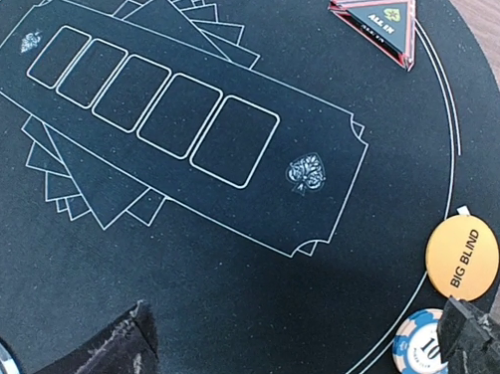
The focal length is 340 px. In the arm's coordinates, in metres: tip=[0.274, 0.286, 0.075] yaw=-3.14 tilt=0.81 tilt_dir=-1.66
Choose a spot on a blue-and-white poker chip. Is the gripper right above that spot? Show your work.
Blue-and-white poker chip: pixel (415, 345)
Spot straight below the gripper: (289, 310)
Gap right in the image ≈ 0.062 m
Gap up in the image ≈ -0.023 m
Image right, in the arm's axes = (cos(yaw), sin(yaw)) = (cos(-3.14), sin(-3.14)) = (-1.000, -0.002)
Image up, in the arm's axes = (-sin(yaw), cos(yaw)) = (0.002, -1.000)
Move = gap right · image right + gap up · image up = 0.062 · (-1.000, -0.002) + (-0.023) · (0.002, -1.000) = (-0.062, 0.023) m
Goal = tip + move = (0.274, 0.286) + (-0.062, 0.023) = (0.212, 0.309) m
Length of the move = √((-0.062)² + 0.023²) = 0.066 m
Lined up (within 0.02 m)? 0.066 ≥ 0.02, so no
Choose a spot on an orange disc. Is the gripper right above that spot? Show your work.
Orange disc: pixel (462, 251)
Spot straight below the gripper: (289, 310)
Gap right in the image ≈ 0.095 m
Gap up in the image ≈ 0.024 m
Image right, in the arm's axes = (cos(yaw), sin(yaw)) = (cos(-3.14), sin(-3.14)) = (-1.000, -0.002)
Image up, in the arm's axes = (-sin(yaw), cos(yaw)) = (0.002, -1.000)
Move = gap right · image right + gap up · image up = 0.095 · (-1.000, -0.002) + 0.024 · (0.002, -1.000) = (-0.095, -0.024) m
Goal = tip + move = (0.274, 0.286) + (-0.095, -0.024) = (0.179, 0.262) m
Length of the move = √((-0.095)² + (-0.024)²) = 0.098 m
Lined up (within 0.02 m)? 0.098 ≥ 0.02, so no
